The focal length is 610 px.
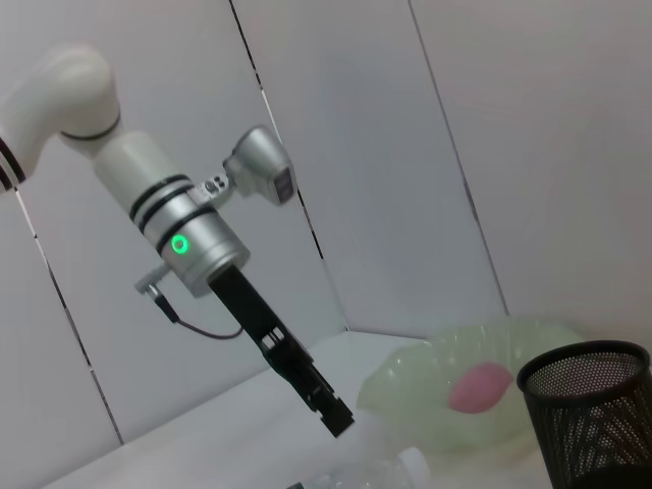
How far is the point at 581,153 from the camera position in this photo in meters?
0.566

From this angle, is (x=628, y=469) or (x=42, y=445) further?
(x=42, y=445)

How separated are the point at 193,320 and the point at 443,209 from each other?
1.462 ft

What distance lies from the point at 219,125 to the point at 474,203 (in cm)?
46.5

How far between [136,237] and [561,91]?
25.08 inches

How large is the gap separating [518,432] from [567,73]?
318 millimetres

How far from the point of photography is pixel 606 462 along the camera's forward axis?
14.92 inches

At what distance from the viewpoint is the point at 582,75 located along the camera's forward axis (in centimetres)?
53.7

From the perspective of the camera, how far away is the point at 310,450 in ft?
2.199

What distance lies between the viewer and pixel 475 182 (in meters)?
0.693

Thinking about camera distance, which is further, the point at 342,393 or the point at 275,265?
the point at 275,265

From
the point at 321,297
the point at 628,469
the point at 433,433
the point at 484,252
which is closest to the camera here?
the point at 628,469

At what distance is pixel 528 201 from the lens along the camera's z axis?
63.8cm

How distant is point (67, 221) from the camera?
89.2 centimetres

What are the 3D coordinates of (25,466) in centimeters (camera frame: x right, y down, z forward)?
(-42.5, 30.5, 86.2)

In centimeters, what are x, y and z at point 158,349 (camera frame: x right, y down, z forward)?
(-26.7, 15.9, 94.9)

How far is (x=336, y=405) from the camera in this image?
0.484 metres

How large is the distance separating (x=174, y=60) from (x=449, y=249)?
51.8cm

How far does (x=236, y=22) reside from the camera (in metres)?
0.997

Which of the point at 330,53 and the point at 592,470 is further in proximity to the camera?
the point at 330,53

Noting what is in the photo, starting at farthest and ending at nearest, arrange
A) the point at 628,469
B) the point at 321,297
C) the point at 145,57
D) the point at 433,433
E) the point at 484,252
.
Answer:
the point at 321,297 > the point at 145,57 > the point at 484,252 > the point at 433,433 > the point at 628,469

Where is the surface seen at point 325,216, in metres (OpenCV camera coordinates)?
(-0.012, -0.048, 1.004)

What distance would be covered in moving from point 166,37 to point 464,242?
0.557 meters
